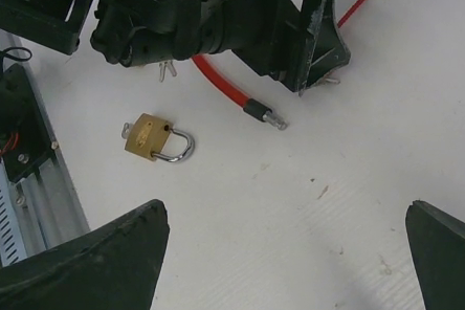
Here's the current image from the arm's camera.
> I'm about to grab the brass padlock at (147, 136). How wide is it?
Somewhere near 0.045 meters.
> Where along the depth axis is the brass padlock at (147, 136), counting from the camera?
About 0.450 meters.
